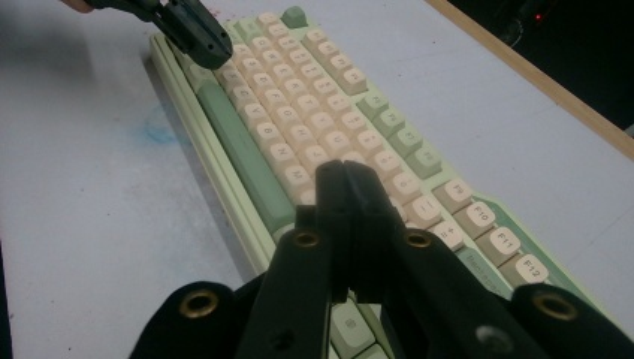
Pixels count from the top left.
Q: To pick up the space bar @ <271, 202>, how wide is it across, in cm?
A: 1.7 cm or so.
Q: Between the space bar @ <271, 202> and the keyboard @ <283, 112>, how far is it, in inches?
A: Looks like 2.8 in.
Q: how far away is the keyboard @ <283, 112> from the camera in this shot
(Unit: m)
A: About 0.218 m from the camera.
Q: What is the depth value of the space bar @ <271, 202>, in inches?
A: Approximately 7.0 in.
